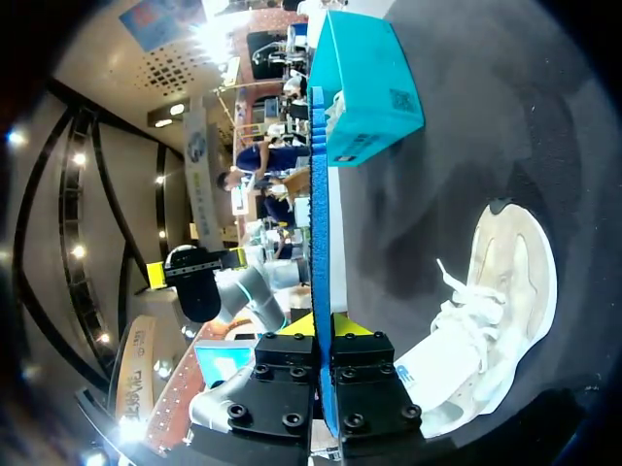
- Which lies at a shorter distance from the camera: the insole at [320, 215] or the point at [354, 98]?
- the insole at [320, 215]
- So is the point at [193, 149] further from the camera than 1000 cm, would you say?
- no
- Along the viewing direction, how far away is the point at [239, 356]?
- 124 cm
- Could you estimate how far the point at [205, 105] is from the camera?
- 432 cm
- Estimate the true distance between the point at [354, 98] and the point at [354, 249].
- 57 cm
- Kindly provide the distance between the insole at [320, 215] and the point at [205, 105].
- 679 cm
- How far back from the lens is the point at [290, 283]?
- 205 cm
